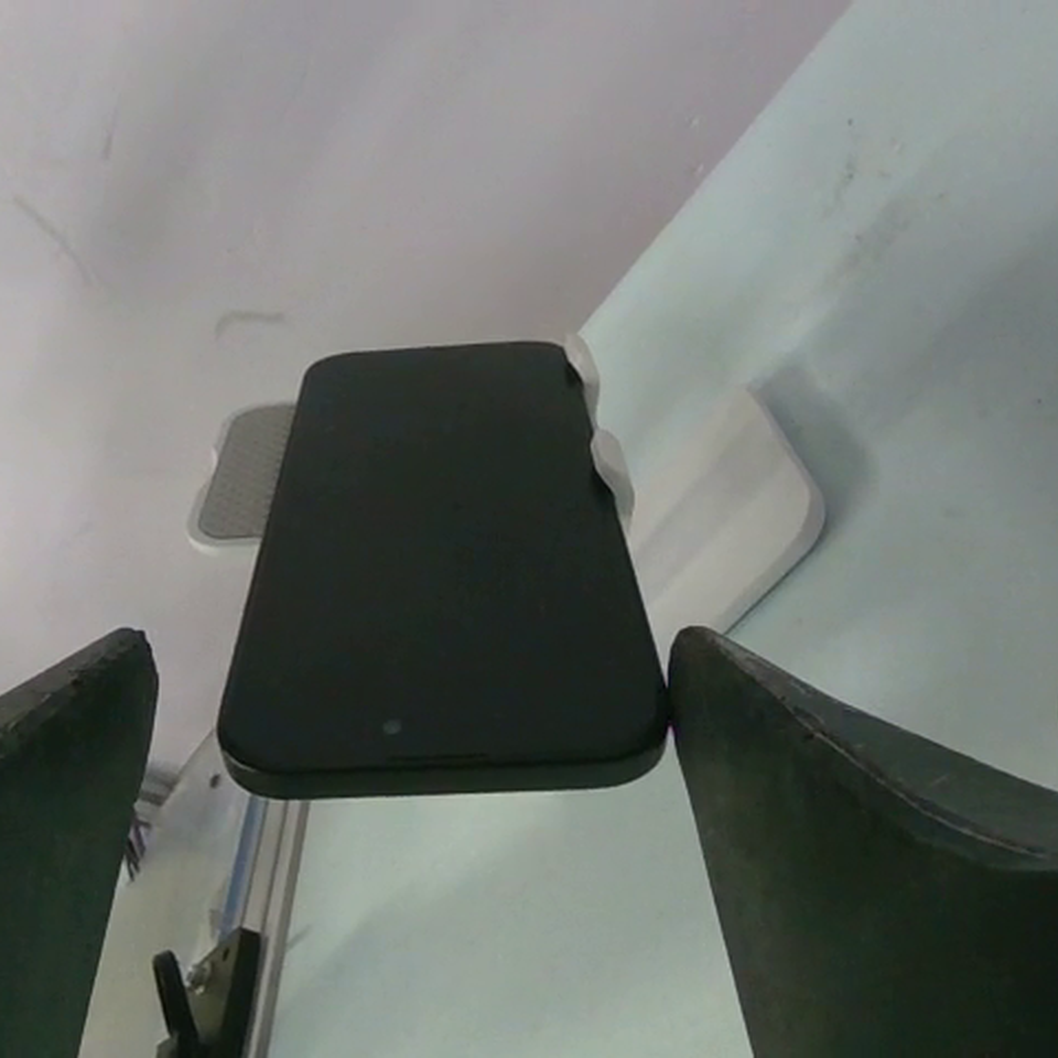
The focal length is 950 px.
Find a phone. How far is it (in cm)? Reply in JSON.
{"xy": [446, 671], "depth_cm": 14.6}
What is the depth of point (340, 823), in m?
0.390
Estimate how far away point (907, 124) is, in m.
0.248
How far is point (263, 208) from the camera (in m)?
0.423
